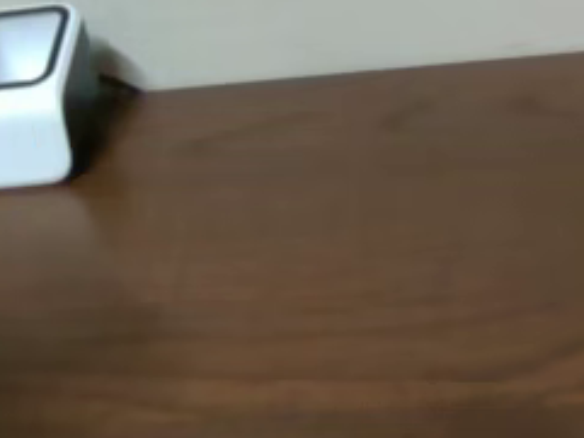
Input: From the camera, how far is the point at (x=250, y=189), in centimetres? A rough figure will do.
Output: The distance from the camera to the point at (x=250, y=189) is 47 cm.
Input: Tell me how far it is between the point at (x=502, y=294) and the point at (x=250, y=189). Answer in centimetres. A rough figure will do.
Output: The distance from the point at (x=502, y=294) to the point at (x=250, y=189) is 17 cm.
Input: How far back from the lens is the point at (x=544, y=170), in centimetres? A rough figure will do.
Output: The depth of the point at (x=544, y=170) is 44 cm.
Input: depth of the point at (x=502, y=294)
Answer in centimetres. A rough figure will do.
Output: The point at (x=502, y=294) appears at a camera distance of 36 cm.
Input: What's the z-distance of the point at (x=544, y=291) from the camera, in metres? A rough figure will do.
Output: The estimated depth of the point at (x=544, y=291) from the camera is 0.36 m.
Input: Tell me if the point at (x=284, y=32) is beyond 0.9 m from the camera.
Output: no
